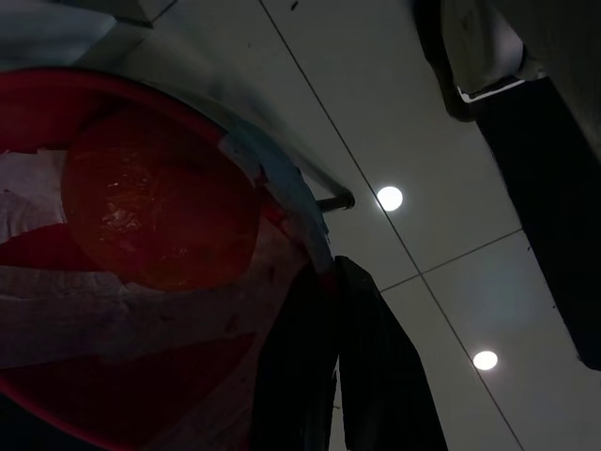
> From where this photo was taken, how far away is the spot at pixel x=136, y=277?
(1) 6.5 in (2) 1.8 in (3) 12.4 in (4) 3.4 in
1
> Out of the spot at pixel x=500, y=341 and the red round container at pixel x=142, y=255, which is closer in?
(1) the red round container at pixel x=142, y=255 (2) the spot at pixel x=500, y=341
1
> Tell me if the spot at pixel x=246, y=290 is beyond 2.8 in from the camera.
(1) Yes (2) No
1
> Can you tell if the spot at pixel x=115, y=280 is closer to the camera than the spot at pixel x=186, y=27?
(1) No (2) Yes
2
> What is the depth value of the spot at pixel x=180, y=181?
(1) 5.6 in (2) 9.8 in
1
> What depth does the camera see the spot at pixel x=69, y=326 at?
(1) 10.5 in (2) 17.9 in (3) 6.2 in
3
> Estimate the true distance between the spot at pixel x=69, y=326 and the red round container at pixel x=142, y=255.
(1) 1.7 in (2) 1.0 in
1
